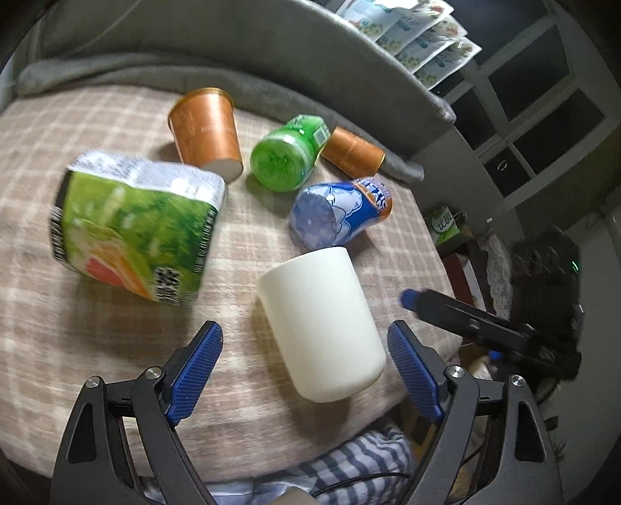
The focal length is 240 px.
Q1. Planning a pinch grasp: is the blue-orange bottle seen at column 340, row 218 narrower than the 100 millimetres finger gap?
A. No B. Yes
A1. B. Yes

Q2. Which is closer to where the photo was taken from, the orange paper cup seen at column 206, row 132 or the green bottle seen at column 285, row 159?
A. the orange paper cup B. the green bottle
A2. A. the orange paper cup

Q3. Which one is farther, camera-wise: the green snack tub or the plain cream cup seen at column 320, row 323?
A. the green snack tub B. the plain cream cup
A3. B. the plain cream cup

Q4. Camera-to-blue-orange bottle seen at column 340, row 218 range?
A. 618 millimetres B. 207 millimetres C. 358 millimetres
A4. B. 207 millimetres

